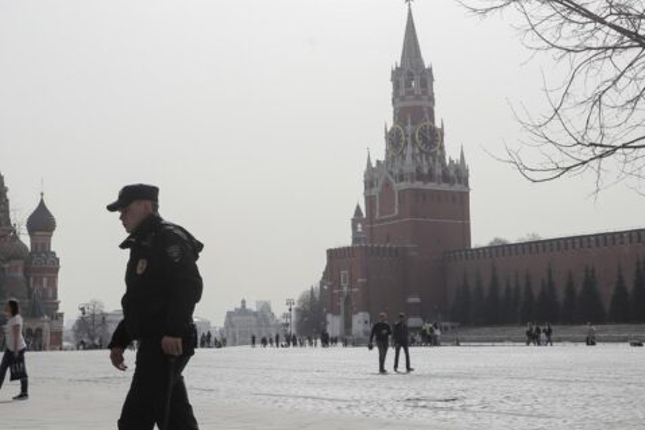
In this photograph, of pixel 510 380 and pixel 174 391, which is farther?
pixel 510 380

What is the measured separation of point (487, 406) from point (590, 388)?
12.2 ft

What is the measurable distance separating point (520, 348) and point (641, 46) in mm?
38836

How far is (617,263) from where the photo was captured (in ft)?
203

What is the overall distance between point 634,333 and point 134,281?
174 ft

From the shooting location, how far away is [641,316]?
58564mm

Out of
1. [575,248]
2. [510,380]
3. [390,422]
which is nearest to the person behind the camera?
[390,422]

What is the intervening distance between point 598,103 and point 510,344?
165 ft

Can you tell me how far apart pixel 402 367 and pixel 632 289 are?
1579 inches

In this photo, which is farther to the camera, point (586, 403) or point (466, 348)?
point (466, 348)

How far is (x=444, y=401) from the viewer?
12404 mm

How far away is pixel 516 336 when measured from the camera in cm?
6184

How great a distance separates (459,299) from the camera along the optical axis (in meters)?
77.0

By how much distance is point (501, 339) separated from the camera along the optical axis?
62.2 m

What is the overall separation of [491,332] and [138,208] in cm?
6305

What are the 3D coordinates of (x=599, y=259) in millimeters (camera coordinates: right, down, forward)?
(19240, 3093, 63330)

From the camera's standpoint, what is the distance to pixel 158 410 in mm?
4473

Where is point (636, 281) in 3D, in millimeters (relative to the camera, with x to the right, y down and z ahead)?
(20362, 4295, 59174)

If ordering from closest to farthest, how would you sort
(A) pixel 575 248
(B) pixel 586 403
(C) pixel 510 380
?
1. (B) pixel 586 403
2. (C) pixel 510 380
3. (A) pixel 575 248

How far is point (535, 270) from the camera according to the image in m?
69.0

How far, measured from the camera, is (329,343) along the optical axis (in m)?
74.9

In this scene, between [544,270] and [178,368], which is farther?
[544,270]

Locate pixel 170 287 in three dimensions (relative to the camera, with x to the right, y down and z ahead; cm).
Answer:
(-75, 36, 457)
